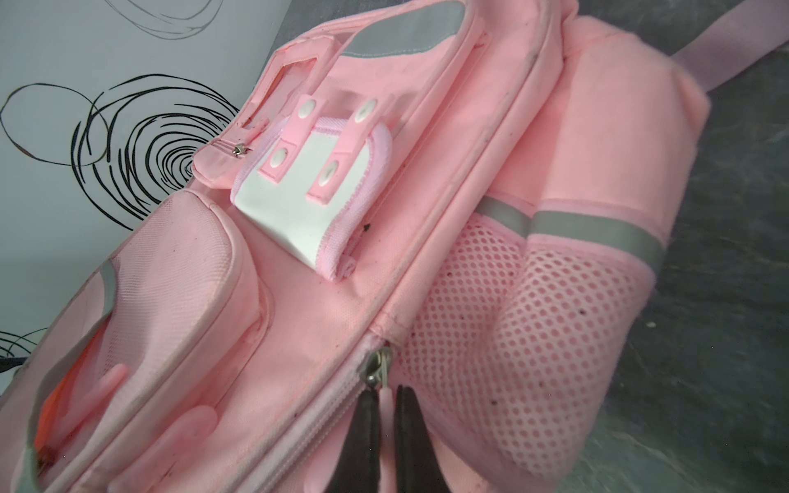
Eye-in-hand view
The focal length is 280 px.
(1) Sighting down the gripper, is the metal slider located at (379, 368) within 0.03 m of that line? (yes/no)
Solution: yes
